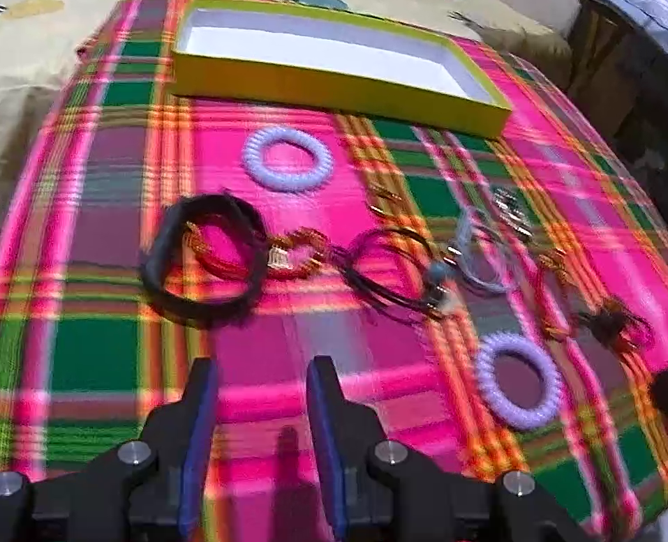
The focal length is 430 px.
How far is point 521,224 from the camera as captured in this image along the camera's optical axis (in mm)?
287

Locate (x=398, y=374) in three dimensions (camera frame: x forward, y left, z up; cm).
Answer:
(18.6, -2.9, -4.5)

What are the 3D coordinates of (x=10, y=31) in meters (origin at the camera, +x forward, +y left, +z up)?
(0.416, 0.452, 0.353)

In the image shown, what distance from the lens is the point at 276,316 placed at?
18.7 cm

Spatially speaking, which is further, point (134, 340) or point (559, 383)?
point (559, 383)

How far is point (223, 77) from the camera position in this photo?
0.270 metres

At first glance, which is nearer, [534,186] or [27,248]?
[27,248]

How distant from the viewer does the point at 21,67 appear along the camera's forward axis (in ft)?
1.228

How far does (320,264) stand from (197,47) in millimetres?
250

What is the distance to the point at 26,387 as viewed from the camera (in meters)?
0.129

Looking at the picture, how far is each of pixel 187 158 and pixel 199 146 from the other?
0.049 feet

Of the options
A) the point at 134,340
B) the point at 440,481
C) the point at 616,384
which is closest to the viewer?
the point at 440,481

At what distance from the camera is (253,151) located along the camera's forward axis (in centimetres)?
24.3

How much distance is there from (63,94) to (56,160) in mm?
84

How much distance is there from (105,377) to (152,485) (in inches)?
3.70

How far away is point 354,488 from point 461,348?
0.472 feet

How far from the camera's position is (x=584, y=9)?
103.7 centimetres

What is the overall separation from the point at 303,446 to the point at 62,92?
28.8 cm

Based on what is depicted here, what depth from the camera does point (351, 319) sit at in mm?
198

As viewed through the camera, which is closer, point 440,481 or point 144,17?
point 440,481

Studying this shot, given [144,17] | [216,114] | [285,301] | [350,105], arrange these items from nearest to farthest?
[285,301] → [216,114] → [350,105] → [144,17]

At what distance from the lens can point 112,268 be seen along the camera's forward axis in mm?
175

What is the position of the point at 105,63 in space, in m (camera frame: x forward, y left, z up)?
(0.281, 0.179, 0.169)
